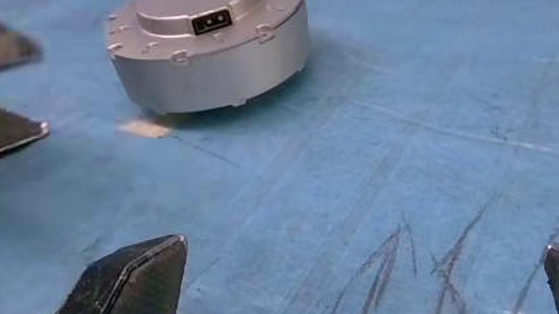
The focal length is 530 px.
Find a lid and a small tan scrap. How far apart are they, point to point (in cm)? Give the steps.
Lid: pixel (212, 3), depth ≈ 21.8 cm
Small tan scrap: pixel (152, 126), depth ≈ 23.8 cm
Difference across the image ≈ 5.7 cm
Depth difference = 23.8 - 21.8 = 2.0 cm
Straight-line distance = √(difference across the image² + depth difference²) = √(5.7² + 2.0²) = 6.0 cm
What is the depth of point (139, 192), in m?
0.20
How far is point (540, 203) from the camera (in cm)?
16.7
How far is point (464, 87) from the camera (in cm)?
22.2
